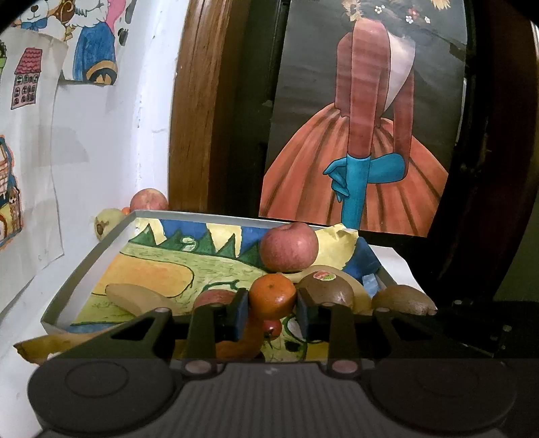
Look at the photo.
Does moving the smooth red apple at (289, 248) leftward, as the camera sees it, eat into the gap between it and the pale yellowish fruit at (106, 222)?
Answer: yes
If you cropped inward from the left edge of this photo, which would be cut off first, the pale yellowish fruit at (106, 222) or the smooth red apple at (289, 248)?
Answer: the pale yellowish fruit
